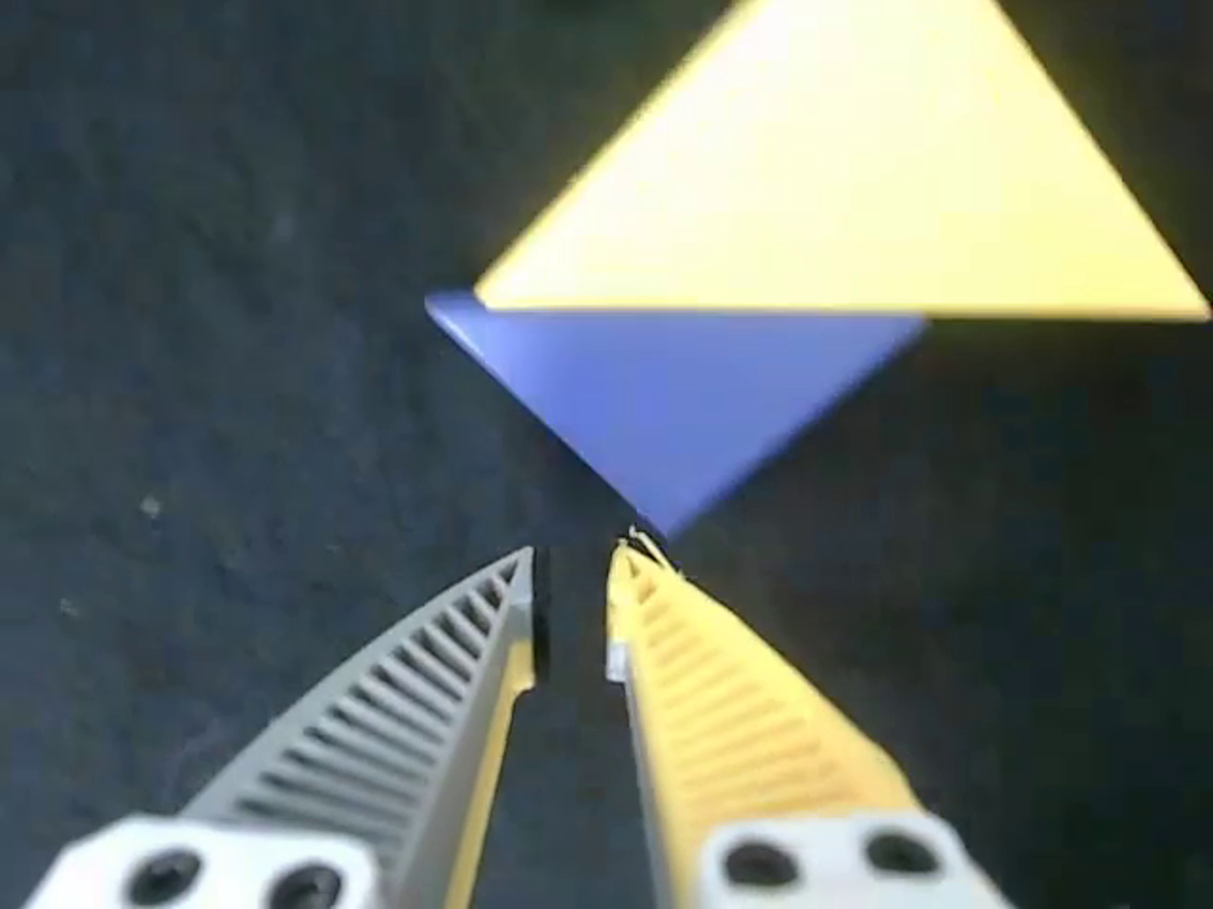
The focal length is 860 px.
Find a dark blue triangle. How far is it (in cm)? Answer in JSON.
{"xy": [673, 396], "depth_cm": 12.9}
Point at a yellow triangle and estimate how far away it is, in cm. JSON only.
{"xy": [853, 171], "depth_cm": 11.6}
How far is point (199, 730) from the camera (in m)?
0.159
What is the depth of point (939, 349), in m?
0.128
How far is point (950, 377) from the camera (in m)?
0.130
